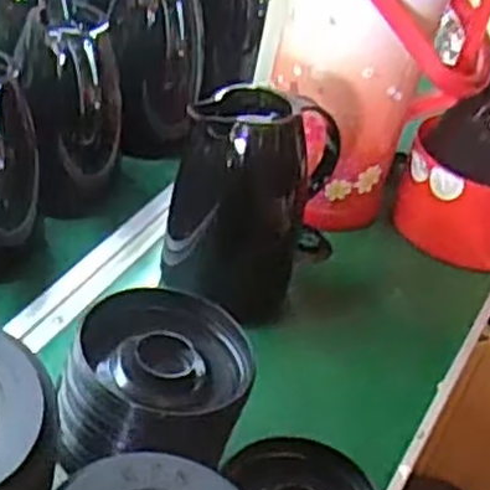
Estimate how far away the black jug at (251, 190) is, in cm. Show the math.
Edge pixels: (277, 90), (200, 296)
True span ≈ 20.7 cm
Apparent span = √((277 - 200)² + (296 - 90)²) = 220 px
Focal length ≈ 870 px
Distance = focal length · true span / apparent span = 870 · 20.7 / 220 = 81.9 cm
